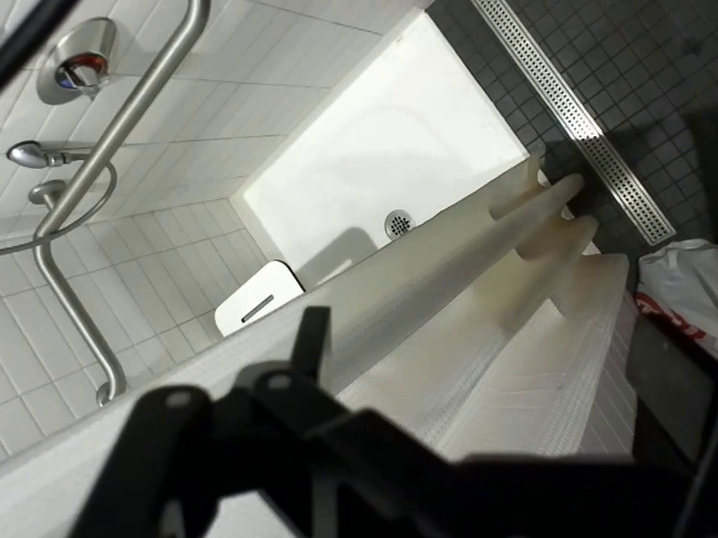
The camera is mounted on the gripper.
Q: Find the depth of point (255, 318). Answer in centimeters. Roughly is fine. Format: JSON
A: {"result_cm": 164}
Q: dist point (218, 383) to point (331, 160) in centimeters? Roughly is fine. Format: JSON
A: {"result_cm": 164}
Q: Between point (198, 350) and point (244, 40), what's the distance in centimeters? Roughly is fine. Format: JSON
A: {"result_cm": 90}
Q: Is it point (244, 40) or point (392, 395) that's farther from the camera? Format: JSON
A: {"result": "point (244, 40)"}
